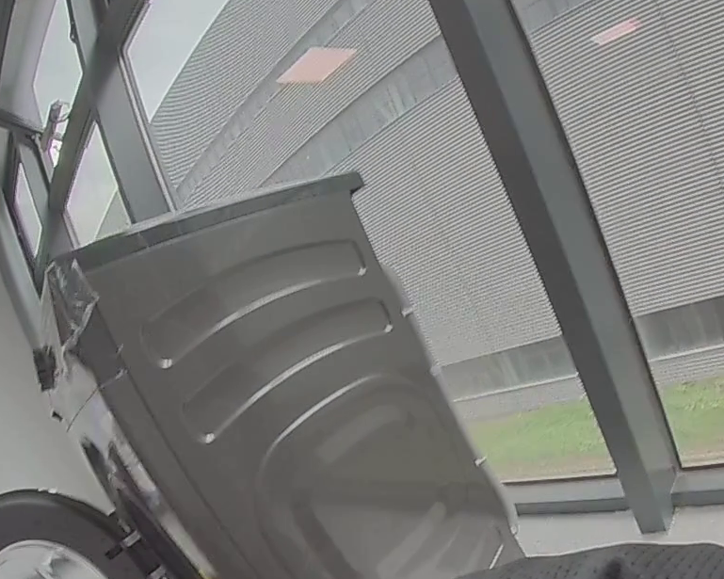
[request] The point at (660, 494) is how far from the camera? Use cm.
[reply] 78.3 centimetres
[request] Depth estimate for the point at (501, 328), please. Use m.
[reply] 1.081 metres
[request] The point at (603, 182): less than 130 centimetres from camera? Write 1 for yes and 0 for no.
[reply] 1
